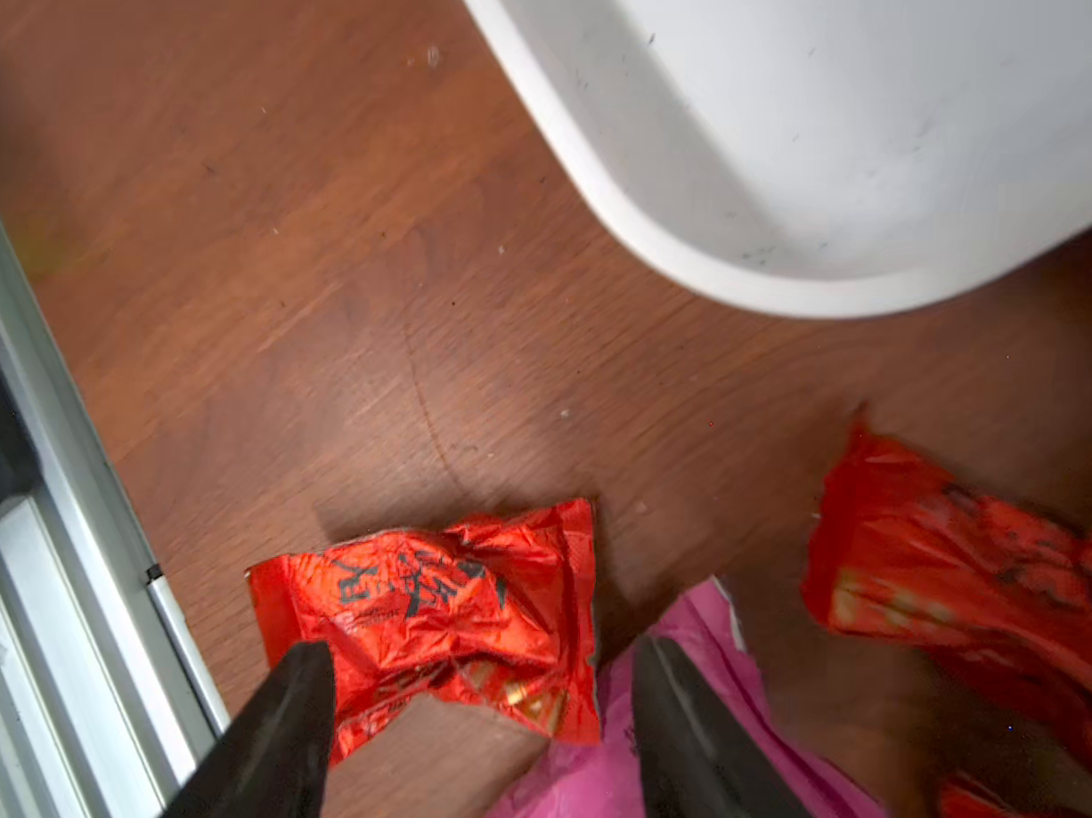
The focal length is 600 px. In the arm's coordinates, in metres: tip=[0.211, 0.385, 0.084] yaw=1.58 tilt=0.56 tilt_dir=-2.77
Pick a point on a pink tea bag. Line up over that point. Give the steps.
Pink tea bag: at (582, 811)
Spot straight below the gripper: (543, 562)
Gap right in the image ~ 0.011 m
Gap up in the image ~ -0.047 m
Image right, in the arm's axes = (cos(yaw), sin(yaw)) = (cos(1.58), sin(1.58)) = (-0.009, 1.000)
Image up, in the arm's axes = (-sin(yaw), cos(yaw)) = (-1.000, -0.009)
Move = gap right * image right + gap up * image up = 0.011 * (-0.009, 1.000) + (-0.047) * (-1.000, -0.009) = (0.047, 0.011) m
Target = tip + move = (0.211, 0.385) + (0.047, 0.011) = (0.258, 0.396) m
Length of the move = sqrt(0.047**2 + 0.011**2) = 0.048 m
Lined up before moving (within 0.02 m)? 0.048 >= 0.02, so no
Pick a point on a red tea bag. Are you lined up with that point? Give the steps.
Red tea bag: at (444, 606)
Spot straight below the gripper: (543, 562)
Gap right in the image ~ -0.024 m
Gap up in the image ~ -0.010 m
Image right, in the arm's axes = (cos(yaw), sin(yaw)) = (cos(1.58), sin(1.58)) = (-0.009, 1.000)
Image up, in the arm's axes = (-sin(yaw), cos(yaw)) = (-1.000, -0.009)
Move = gap right * image right + gap up * image up = -0.024 * (-0.009, 1.000) + (-0.010) * (-1.000, -0.009) = (0.010, -0.024) m
Target = tip + move = (0.211, 0.385) + (0.010, -0.024) = (0.221, 0.361) m
Length of the move = sqrt(0.010**2 + (-0.024)**2) = 0.026 m
Lined up (within 0.02 m)? 0.026 >= 0.02, so no
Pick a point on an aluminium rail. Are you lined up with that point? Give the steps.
Aluminium rail: at (48, 459)
Spot straight below the gripper: (543, 562)
Gap right in the image ~ -0.179 m
Gap up in the image ~ 0.016 m
Image right, in the arm's axes = (cos(yaw), sin(yaw)) = (cos(1.58), sin(1.58)) = (-0.009, 1.000)
Image up, in the arm's axes = (-sin(yaw), cos(yaw)) = (-1.000, -0.009)
Move = gap right * image right + gap up * image up = -0.179 * (-0.009, 1.000) + 0.016 * (-1.000, -0.009) = (-0.014, -0.179) m
Target = tip + move = (0.211, 0.385) + (-0.014, -0.179) = (0.197, 0.206) m
Length of the move = sqrt((-0.014)**2 + (-0.179)**2) = 0.180 m
Lined up (within 0.02 m)? 0.180 >= 0.02, so no
